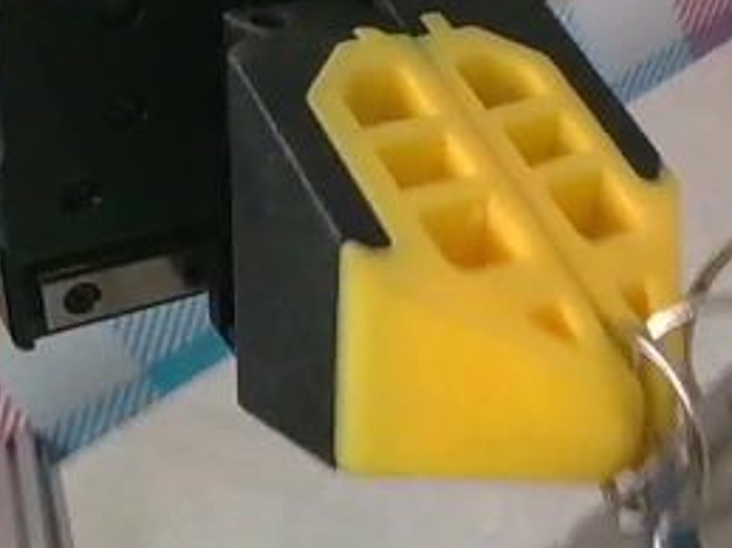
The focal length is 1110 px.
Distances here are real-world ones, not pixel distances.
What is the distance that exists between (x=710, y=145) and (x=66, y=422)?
1.718 feet

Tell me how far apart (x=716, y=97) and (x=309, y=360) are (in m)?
0.730

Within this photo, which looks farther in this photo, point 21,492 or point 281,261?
point 21,492

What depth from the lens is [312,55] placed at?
146 millimetres

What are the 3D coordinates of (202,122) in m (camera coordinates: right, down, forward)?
(-0.024, -0.023, 0.169)

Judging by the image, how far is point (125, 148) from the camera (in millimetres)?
166

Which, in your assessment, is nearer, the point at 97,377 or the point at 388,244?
the point at 388,244

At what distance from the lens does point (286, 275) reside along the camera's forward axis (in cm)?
14.4

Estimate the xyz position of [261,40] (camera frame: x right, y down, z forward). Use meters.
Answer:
(-0.014, -0.031, 0.147)

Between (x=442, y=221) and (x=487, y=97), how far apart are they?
0.029 metres

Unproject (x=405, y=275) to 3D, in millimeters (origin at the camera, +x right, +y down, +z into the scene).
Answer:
(5, 0, 128)

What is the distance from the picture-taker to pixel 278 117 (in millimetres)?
138

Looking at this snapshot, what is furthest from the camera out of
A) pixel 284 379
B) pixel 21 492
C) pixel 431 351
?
pixel 21 492

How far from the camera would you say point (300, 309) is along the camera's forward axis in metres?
0.142

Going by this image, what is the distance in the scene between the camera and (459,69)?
153mm

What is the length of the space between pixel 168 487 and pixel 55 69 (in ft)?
2.046

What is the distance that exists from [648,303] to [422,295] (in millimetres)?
29

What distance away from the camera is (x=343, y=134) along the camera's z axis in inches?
5.45

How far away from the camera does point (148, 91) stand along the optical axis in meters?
0.161

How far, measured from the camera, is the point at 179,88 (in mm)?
163

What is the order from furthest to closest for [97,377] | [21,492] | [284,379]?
[97,377] > [21,492] > [284,379]

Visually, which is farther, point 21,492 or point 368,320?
point 21,492
